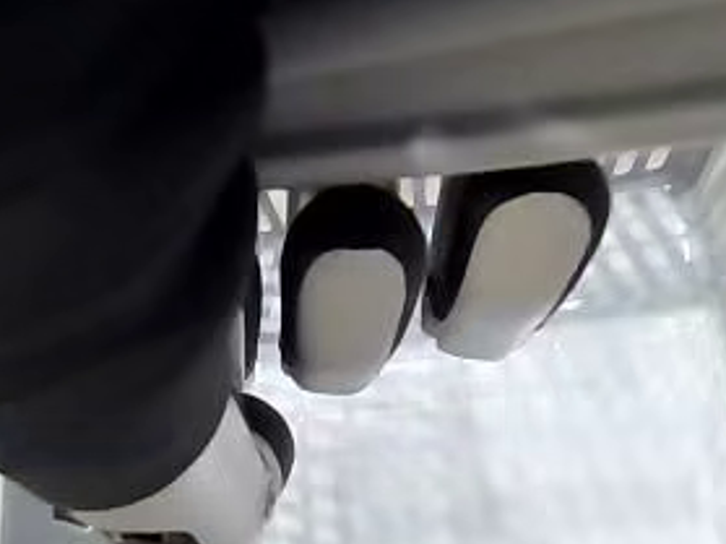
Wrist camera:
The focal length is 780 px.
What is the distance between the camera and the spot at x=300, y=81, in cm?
6.4 cm.
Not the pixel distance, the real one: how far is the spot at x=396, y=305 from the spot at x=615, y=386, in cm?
25.5 cm.
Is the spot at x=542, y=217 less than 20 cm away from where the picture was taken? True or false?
True.
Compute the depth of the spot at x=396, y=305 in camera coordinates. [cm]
10.0 cm.
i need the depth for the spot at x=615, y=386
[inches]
13.2 in.
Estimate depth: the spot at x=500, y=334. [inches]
4.3 in.
